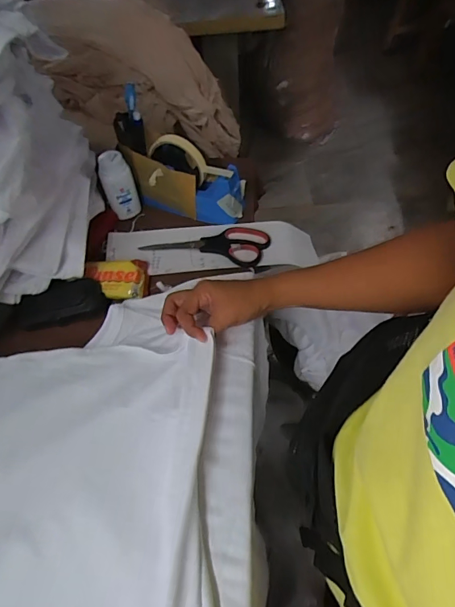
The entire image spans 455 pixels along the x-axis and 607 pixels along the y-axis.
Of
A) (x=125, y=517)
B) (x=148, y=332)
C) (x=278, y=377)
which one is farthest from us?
(x=278, y=377)

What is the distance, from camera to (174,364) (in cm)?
47.2

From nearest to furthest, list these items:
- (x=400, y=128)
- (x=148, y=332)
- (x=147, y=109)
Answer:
(x=148, y=332) < (x=147, y=109) < (x=400, y=128)

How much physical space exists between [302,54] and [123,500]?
168.3 cm

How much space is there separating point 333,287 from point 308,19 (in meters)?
1.401

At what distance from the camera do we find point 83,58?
639 millimetres

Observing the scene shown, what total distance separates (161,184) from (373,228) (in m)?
1.290

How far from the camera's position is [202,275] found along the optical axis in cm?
54.9

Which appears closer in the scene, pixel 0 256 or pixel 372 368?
pixel 372 368

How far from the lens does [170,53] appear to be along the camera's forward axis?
28.08 inches

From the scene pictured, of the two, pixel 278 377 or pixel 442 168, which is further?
pixel 442 168

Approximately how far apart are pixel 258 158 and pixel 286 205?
273mm

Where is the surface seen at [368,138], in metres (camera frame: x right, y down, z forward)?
(0.679, -0.792, 1.921)

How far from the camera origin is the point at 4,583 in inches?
14.48

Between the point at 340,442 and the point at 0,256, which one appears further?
the point at 0,256

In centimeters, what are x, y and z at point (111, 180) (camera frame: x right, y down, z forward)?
(-16.1, -17.1, 55.5)

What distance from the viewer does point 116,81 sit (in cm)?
64.8

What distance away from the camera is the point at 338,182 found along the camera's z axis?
1.828 meters

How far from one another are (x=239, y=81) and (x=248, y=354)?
4.705 feet

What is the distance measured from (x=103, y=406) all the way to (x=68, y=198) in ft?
0.833

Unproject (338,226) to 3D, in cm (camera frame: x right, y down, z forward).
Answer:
(46.4, -32.1, 167.7)

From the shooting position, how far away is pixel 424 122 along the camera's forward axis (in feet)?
6.157

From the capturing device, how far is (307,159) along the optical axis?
1851 millimetres
